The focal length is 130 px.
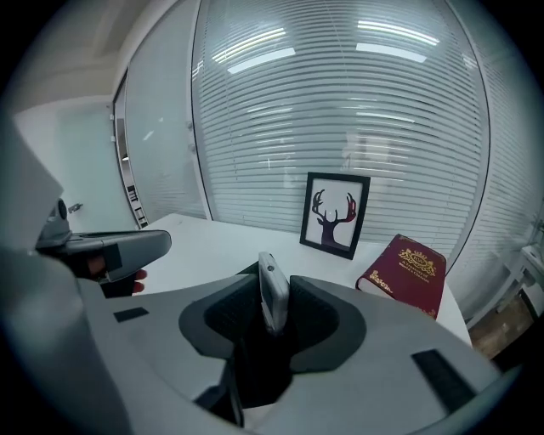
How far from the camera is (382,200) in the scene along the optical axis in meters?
0.304

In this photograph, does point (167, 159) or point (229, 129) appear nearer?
point (229, 129)

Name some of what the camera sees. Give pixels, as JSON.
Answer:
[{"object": "red book", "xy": [406, 270]}, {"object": "remote control", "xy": [270, 297]}]

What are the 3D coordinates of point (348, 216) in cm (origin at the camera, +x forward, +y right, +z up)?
(29.4, 18.7, -0.1)

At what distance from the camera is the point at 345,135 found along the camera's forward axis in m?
0.279

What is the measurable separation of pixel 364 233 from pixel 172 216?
3.215 feet

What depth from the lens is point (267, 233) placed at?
0.468 metres

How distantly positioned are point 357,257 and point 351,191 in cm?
18.3

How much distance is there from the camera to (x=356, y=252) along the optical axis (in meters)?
0.327

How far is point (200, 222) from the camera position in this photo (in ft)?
1.934

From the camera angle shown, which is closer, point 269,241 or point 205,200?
point 269,241

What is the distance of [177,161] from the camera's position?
52.5cm

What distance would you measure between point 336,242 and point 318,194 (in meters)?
0.136

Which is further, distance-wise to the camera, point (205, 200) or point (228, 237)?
point (205, 200)

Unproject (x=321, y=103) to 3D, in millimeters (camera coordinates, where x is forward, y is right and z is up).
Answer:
(262, 128, 297)

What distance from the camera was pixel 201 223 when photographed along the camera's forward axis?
1.868ft

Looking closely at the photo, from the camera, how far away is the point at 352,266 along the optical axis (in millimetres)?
288

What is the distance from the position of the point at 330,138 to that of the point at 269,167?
19.7 cm
